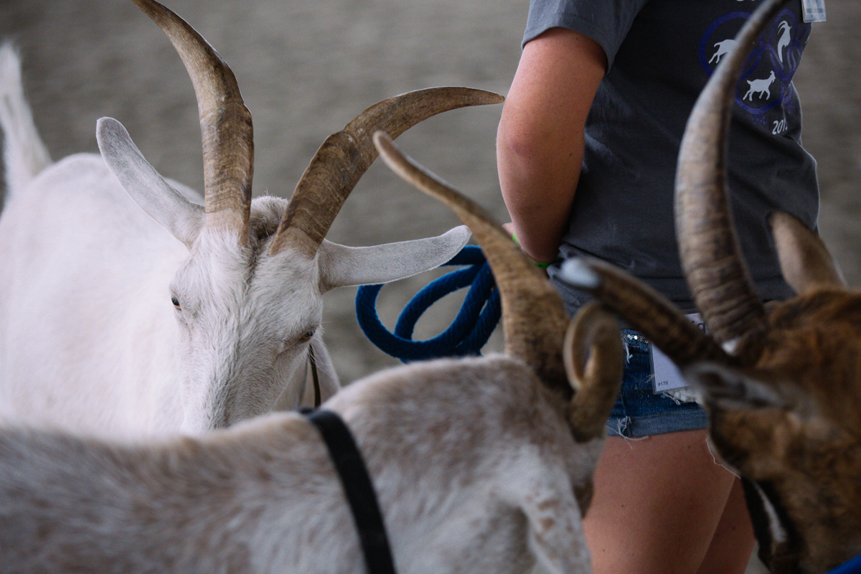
So how far away from us is the white tag on shorts at <668, 367> in this picture?
Options: 59.9 centimetres | 34.8 centimetres | 103.2 centimetres | 20.2 centimetres
-> 103.2 centimetres
What's the as-the-crow-flies distance from the blue rope lead at <459, 329> to the white tag on shorts at <668, 367>?
Options: 29.5 centimetres | 59.2 centimetres | 14.7 centimetres
-> 29.5 centimetres
Where along the depth axis is the blue rope lead, counting from the camera?
Options: 79.5 centimetres | 179.4 centimetres | 52.9 centimetres | 119.4 centimetres
-> 119.4 centimetres
how far is it pixel <829, 308> to pixel <469, 402>
Options: 50.8 centimetres | 35.1 centimetres
-> 35.1 centimetres
Estimate how far from the lens pixel <193, 295> is.
Options: 112.3 centimetres | 60.2 centimetres | 17.3 centimetres | 32.3 centimetres
-> 112.3 centimetres
distance from camera to pixel <829, 308>?
Options: 122.0 centimetres | 80.9 centimetres | 53.7 centimetres | 183.7 centimetres
-> 80.9 centimetres
Based on this photo, what's the distance between pixel <193, 295> and pixel <340, 466>?
Options: 15.3 centimetres | 8.5 centimetres | 27.3 centimetres | 48.8 centimetres
-> 48.8 centimetres
Compute the depth of pixel <340, 466> in camera coordinates.
Options: 45.7 centimetres | 18.5 centimetres | 29.1 centimetres | 71.8 centimetres
-> 71.8 centimetres
